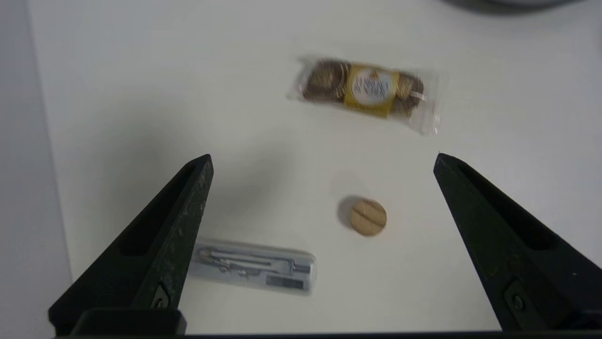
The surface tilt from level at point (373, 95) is 34 degrees.
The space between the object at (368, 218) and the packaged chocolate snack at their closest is 8 centimeters.
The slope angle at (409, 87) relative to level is 21 degrees.
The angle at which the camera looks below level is 81 degrees.
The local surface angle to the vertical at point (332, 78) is 72 degrees.
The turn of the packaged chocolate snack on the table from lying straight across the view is 9 degrees.
